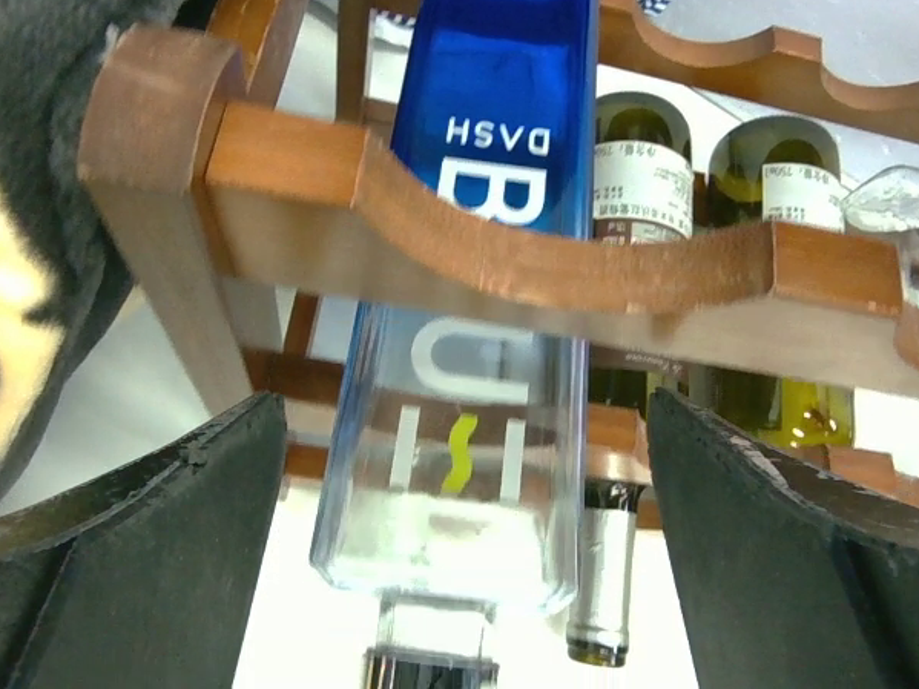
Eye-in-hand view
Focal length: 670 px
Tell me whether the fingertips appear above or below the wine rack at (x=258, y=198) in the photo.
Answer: In the photo, the fingertips are below the wine rack at (x=258, y=198).
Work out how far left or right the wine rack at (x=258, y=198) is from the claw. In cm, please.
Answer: It comes to 3.0 cm to the left.
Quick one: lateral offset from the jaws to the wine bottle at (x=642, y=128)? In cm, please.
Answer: About 9.3 cm to the right.
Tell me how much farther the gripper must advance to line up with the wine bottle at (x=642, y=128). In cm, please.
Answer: It's 22.4 cm.
